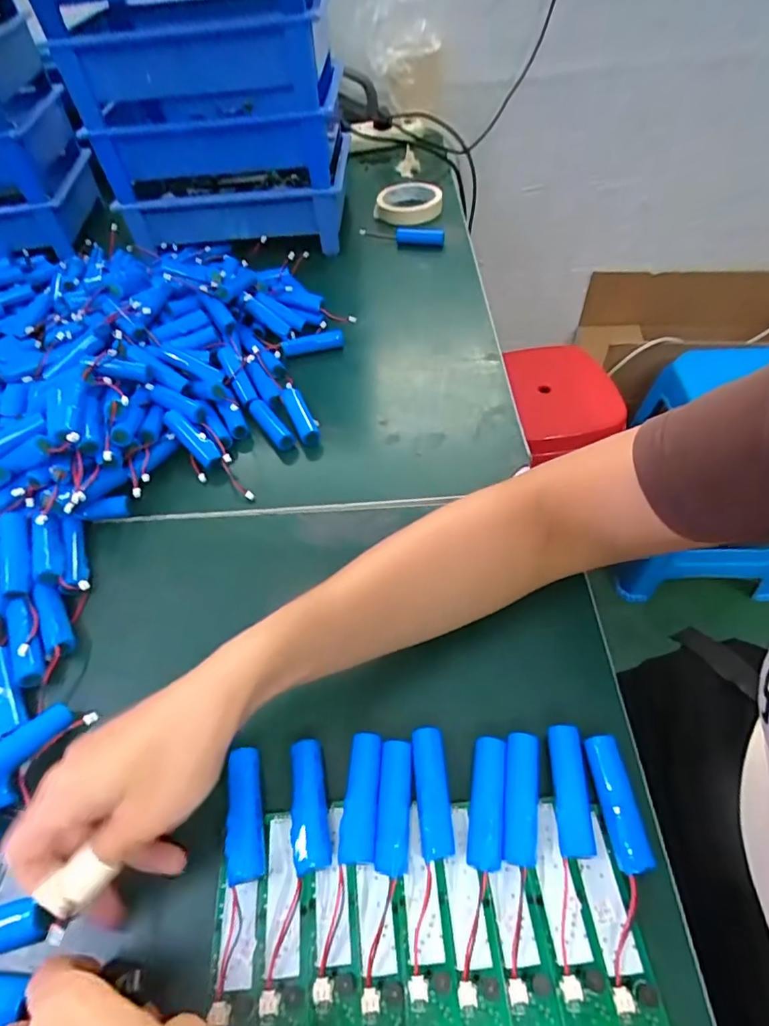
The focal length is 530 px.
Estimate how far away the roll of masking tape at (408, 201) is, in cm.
79.5
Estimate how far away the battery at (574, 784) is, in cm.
30.2
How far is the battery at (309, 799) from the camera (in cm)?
30.4
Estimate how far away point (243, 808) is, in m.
0.296
